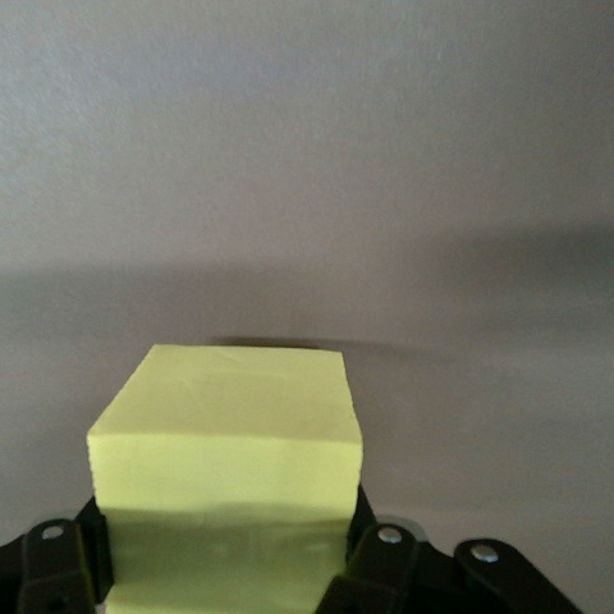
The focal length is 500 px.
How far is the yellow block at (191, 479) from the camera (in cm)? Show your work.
Physical size ≈ 6.2 cm
Edge pixels: (94, 479), (358, 479)
Apparent size = 358 − 94 = 264 px
Depth = focal length × physical size ÷ apparent size = 500 × 6.2 ÷ 264 = 11.7 cm
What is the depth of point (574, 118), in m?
0.161
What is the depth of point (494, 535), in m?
0.206
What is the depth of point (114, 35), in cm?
16.7
